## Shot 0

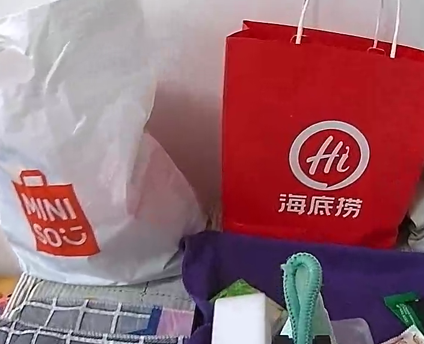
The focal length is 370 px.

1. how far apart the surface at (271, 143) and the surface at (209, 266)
0.151 m
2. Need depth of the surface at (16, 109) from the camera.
0.278 m
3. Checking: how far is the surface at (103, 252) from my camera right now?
0.361 m
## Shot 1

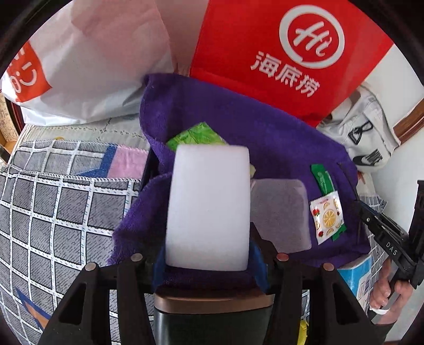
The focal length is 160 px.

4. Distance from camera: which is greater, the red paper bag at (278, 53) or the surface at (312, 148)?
The surface at (312, 148)
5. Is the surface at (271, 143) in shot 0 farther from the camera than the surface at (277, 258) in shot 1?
Yes
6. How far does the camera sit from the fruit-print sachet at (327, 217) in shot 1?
0.186 m
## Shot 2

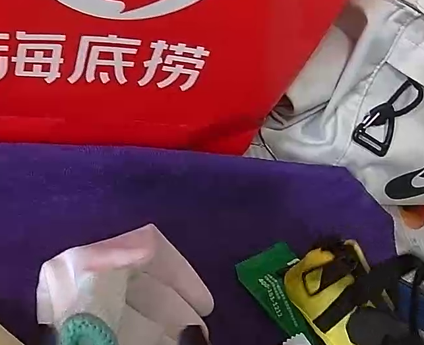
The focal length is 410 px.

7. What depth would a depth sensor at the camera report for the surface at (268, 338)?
0.218 m
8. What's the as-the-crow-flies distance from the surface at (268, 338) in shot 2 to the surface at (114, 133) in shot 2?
0.142 m
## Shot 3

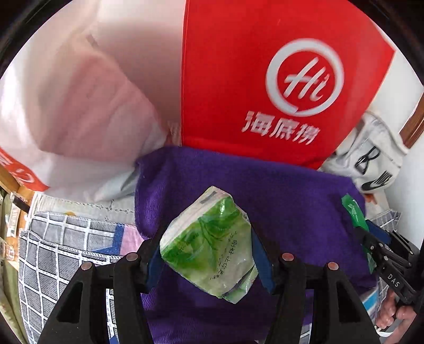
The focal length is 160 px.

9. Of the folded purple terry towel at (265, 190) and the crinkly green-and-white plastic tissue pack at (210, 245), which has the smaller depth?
The crinkly green-and-white plastic tissue pack
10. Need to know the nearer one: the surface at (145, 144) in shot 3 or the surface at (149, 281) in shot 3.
The surface at (149, 281) in shot 3
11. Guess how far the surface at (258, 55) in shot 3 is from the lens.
0.095 m
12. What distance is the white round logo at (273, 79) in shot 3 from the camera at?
0.112 m
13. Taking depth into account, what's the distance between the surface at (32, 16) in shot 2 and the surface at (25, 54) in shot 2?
0.020 m
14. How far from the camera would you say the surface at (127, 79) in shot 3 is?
0.113 m
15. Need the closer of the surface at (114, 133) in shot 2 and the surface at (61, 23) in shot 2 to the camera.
The surface at (61, 23) in shot 2
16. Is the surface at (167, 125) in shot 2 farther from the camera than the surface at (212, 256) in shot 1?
Yes
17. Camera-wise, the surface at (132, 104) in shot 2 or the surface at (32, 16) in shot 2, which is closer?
The surface at (32, 16) in shot 2
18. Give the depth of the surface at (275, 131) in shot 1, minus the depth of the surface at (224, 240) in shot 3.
0.115 m
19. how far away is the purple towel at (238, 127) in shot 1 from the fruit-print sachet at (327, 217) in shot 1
0.177 m
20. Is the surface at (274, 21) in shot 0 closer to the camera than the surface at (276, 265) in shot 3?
No
